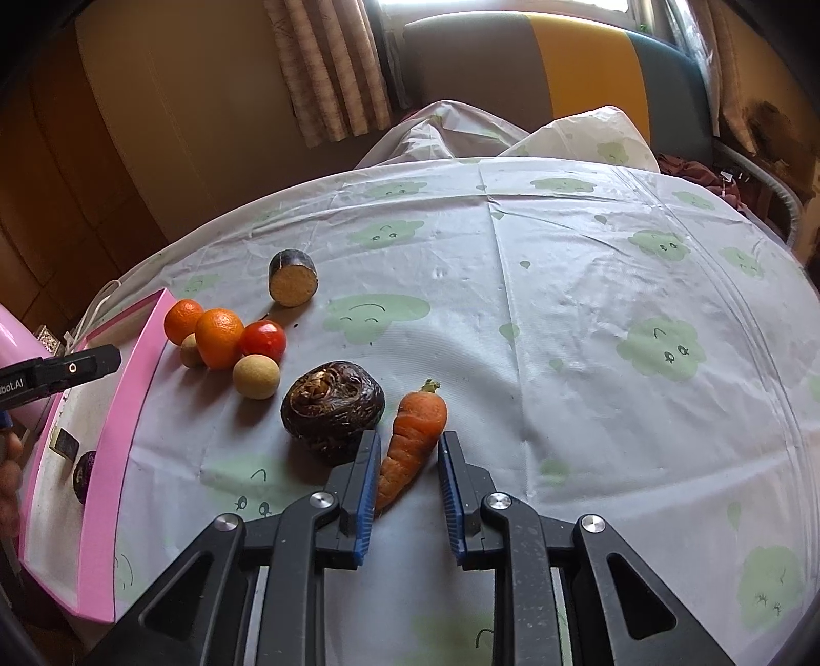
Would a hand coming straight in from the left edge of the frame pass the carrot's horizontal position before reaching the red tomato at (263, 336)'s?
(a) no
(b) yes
(a)
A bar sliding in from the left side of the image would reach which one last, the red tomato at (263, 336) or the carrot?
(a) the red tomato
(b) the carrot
(b)
